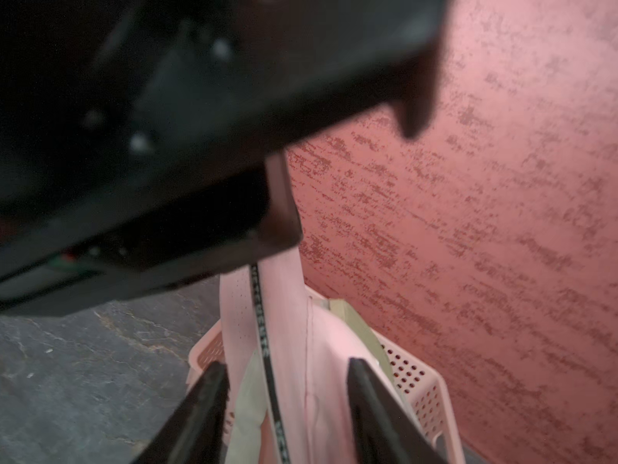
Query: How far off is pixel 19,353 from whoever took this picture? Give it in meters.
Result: 0.264 m
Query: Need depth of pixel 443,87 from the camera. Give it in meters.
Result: 0.421 m
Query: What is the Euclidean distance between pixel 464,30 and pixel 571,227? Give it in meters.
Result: 0.303 m
